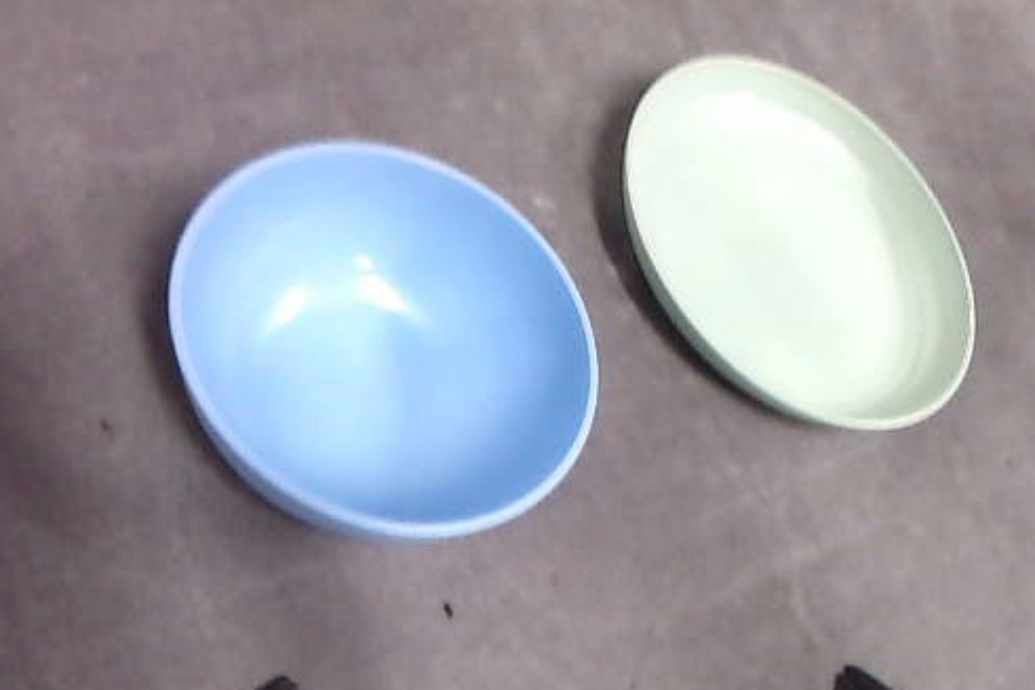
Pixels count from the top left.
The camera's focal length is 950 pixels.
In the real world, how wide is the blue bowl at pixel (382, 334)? 139 mm
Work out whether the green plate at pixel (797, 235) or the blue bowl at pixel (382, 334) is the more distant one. the green plate
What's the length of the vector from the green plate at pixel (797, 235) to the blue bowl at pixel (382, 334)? 240 mm
